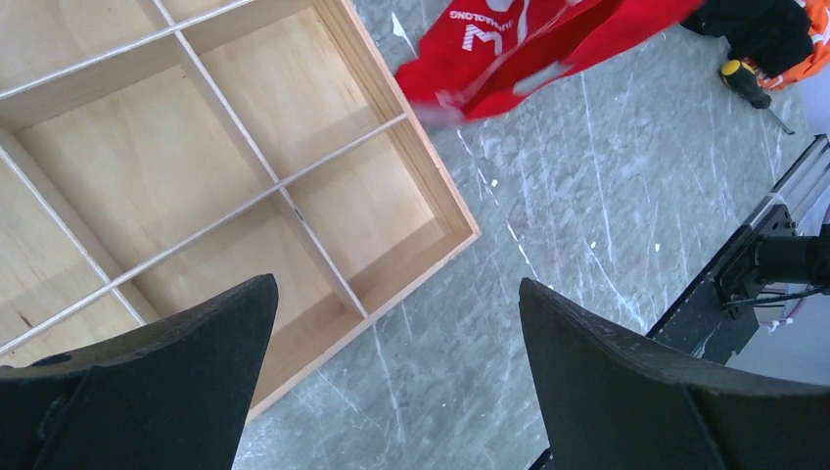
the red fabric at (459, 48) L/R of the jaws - right
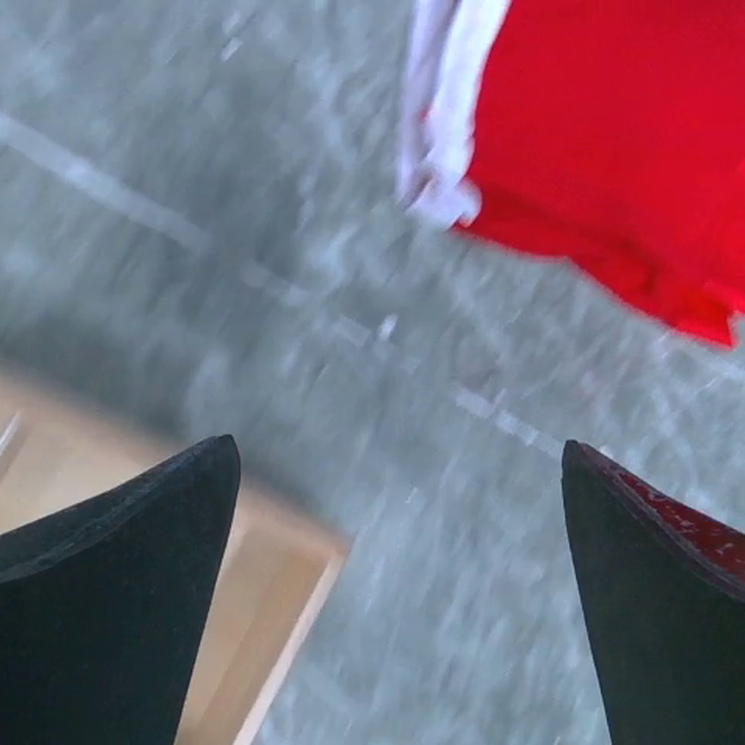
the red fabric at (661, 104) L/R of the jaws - right
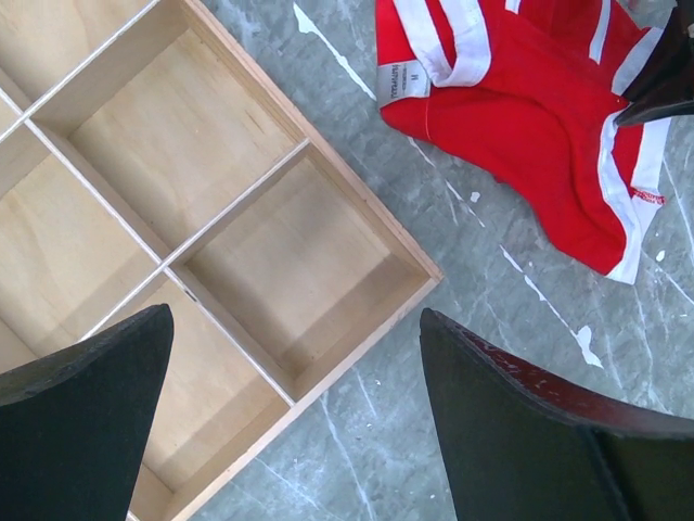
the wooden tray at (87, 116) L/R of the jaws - left
